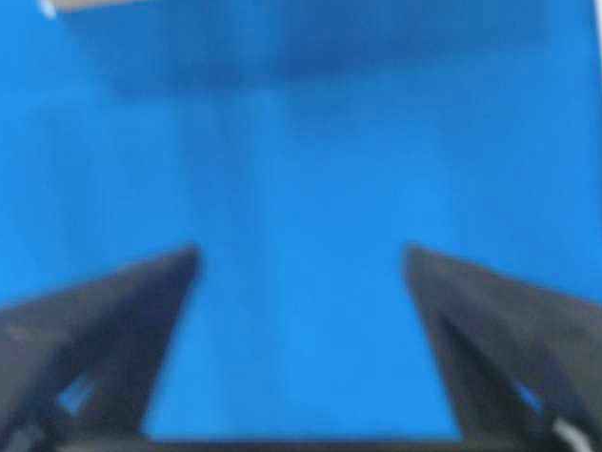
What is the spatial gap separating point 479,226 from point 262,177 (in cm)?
11.0

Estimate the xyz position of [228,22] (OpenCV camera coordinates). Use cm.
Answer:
(-3.6, -10.0, 30.4)

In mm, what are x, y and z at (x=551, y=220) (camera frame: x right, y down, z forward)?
(124, -3, 307)

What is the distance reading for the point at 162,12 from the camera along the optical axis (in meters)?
0.305

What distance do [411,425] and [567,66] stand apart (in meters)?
0.195

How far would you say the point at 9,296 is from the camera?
0.314 meters

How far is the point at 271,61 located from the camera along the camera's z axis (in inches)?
11.97

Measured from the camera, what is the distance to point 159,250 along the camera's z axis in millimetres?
310

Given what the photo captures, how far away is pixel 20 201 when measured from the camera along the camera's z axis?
0.309 m

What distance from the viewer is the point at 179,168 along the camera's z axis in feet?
1.007

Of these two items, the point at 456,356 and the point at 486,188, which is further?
the point at 486,188

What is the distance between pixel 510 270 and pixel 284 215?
0.381ft

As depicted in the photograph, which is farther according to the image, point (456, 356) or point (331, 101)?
point (331, 101)

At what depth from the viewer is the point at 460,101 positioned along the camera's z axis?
0.302 m

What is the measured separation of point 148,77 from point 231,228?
8.5 cm

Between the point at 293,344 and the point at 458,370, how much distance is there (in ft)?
0.632

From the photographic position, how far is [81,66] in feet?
0.995

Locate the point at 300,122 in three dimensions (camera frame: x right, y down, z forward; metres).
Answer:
(0.000, -0.051, 0.305)

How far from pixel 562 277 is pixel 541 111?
83 mm

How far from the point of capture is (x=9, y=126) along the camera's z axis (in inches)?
12.04
